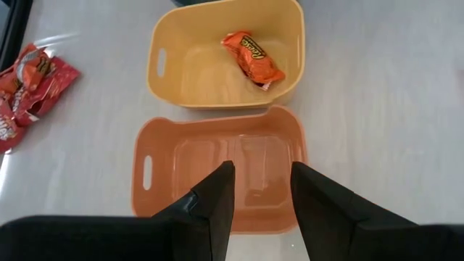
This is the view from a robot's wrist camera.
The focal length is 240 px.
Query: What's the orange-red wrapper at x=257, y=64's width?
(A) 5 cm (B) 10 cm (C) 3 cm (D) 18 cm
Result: C
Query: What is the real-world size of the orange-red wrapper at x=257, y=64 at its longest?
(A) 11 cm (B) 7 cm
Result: B
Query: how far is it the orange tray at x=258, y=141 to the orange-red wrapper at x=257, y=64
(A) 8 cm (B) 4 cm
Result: A
